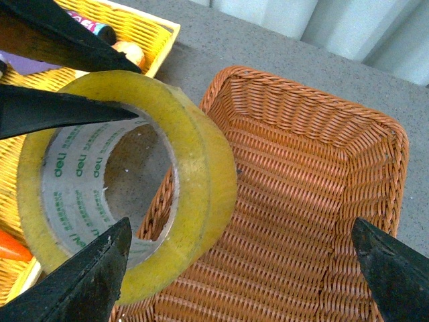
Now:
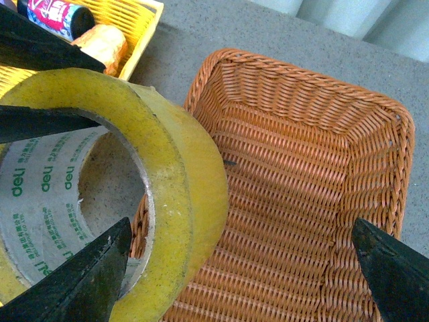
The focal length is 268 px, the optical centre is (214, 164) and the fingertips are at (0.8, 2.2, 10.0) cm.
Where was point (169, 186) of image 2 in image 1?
[192, 163]
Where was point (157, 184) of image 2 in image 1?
[182, 162]
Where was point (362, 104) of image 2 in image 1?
[360, 120]
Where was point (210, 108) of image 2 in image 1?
[218, 119]
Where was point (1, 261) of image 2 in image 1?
[43, 230]
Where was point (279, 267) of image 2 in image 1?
[280, 271]
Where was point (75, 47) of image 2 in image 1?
[122, 53]
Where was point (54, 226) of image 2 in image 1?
[84, 207]
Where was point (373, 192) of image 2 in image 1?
[370, 201]
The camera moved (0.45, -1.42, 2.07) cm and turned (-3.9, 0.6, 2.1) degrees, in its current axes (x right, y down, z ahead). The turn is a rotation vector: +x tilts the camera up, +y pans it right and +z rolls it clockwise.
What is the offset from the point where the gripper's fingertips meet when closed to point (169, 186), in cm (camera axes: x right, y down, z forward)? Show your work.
In image 1: (192, 163)
Lens distortion: small
Corrected for the turn = (192, 163) rotated by (3.9, -0.6, -2.1) degrees = (189, 146)
Shift in y = 146 - 186 = -40 px
Pixels from centre = 146 - 164 = -18 px
Depth = (focal length × move down - pixels from centre × move ahead) / shift = (268 × (-1.42) - (-18) × 2.07) / (-40) = (-380.56 - (-37.26)) / (-40) = -343.3 / (-40) = 8.6 cm
Right of the camera = (x - centre x) × depth / focal length = (169 - 214) × 8.6 / 268 = -1.4 cm
Down from the camera = (y - centre y) × depth / focal length = (186 - 164) × 8.6 / 268 = 0.7 cm
Offset = (right, down, depth) - fingertips = (-1.4, 0.7, 8.6) - (0.8, 2.2, 10.0) = (-2.2, -1.5, -1.4) cm
If I closed now, would that point be between the fingertips? no
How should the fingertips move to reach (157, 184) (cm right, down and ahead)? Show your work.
In image 1: (182, 162)
Lens distortion: small
Corrected for the turn = (182, 162) rotated by (3.9, -0.6, -2.1) degrees = (179, 145)
Shift in y = 145 - 184 = -39 px
Pixels from centre = 145 - 164 = -19 px
Depth = (focal length × move down - pixels from centre × move ahead) / shift = (268 × (-1.42) - (-19) × 2.07) / (-39) = (-380.56 - (-39.33)) / (-39) = -341.23 / (-39) = 8.7 cm
Right of the camera = (x - centre x) × depth / focal length = (157 - 214) × 8.7 / 268 = -1.9 cm
Down from the camera = (y - centre y) × depth / focal length = (184 - 164) × 8.7 / 268 = 0.6 cm
Offset = (right, down, depth) - fingertips = (-1.9, 0.6, 8.7) - (0.8, 2.2, 10.0) = (-2.7, -1.6, -1.3) cm
If I closed now, would that point be between the fingertips? no
